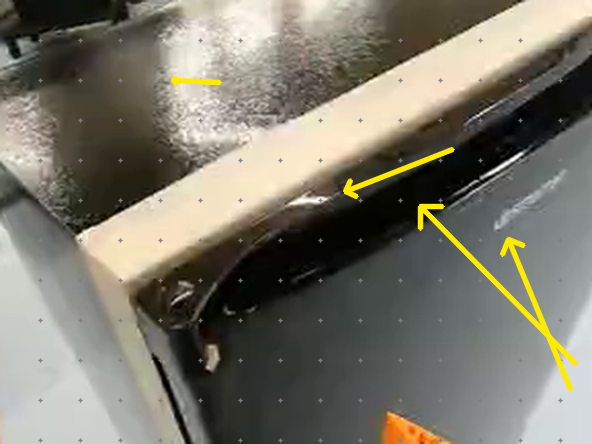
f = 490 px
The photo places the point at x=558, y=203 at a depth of 364 millimeters.
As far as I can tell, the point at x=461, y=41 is 358 millimeters from the camera.
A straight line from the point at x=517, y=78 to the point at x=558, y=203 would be 94 millimeters long.
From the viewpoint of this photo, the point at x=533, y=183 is 322 millimeters away.
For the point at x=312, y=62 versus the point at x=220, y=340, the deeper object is the point at x=312, y=62.
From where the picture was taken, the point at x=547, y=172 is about 329 millimeters away.
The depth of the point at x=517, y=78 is 320 millimeters.
